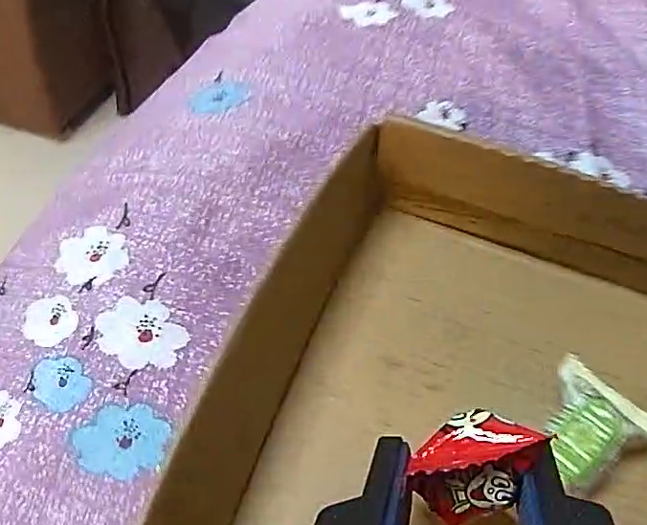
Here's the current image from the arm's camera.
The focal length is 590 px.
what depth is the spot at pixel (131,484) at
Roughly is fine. About 14 centimetres.
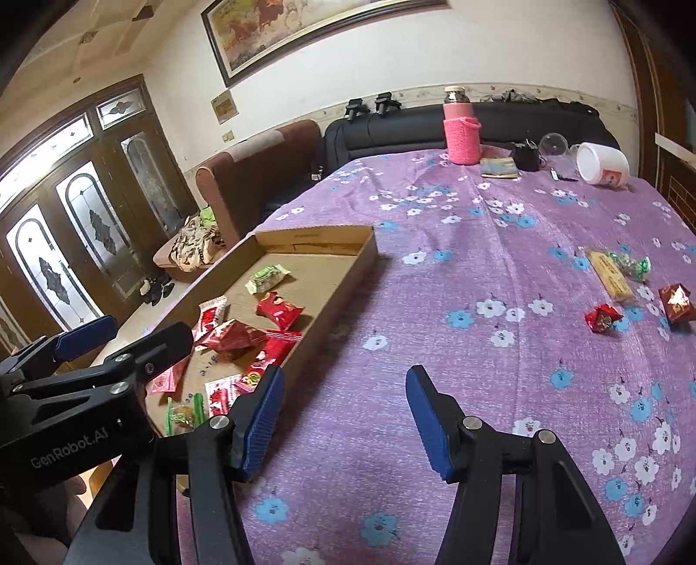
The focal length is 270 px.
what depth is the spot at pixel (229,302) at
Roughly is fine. About 33 centimetres.
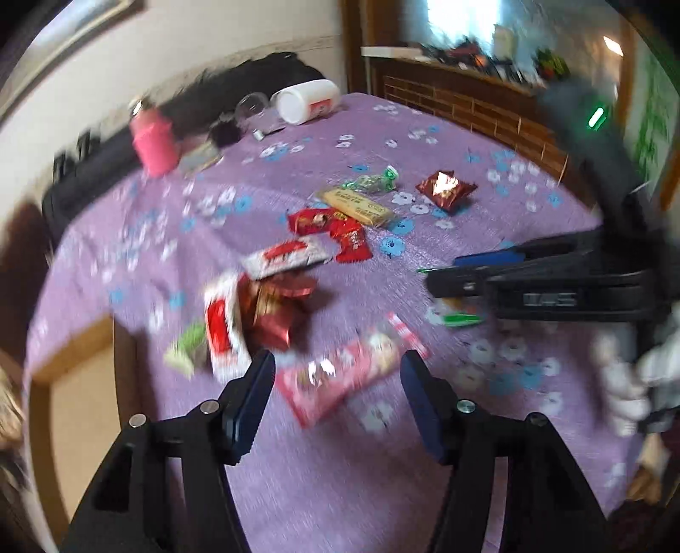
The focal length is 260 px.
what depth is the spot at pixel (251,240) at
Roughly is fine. About 26 centimetres.
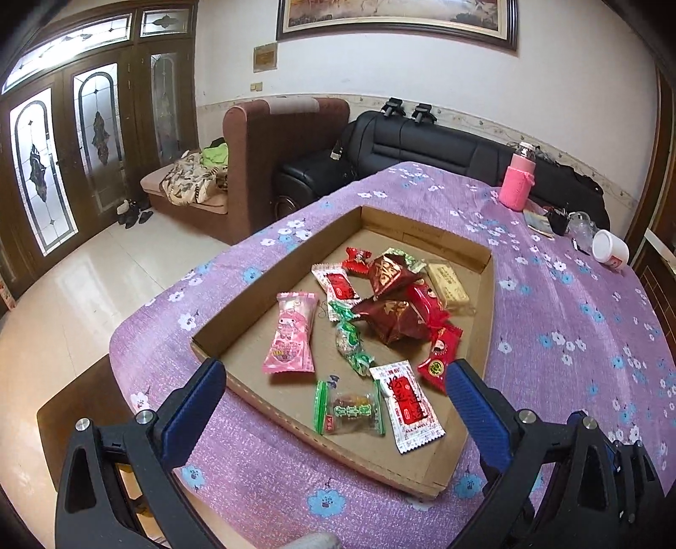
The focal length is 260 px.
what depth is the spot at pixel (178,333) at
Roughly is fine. About 21 centimetres.
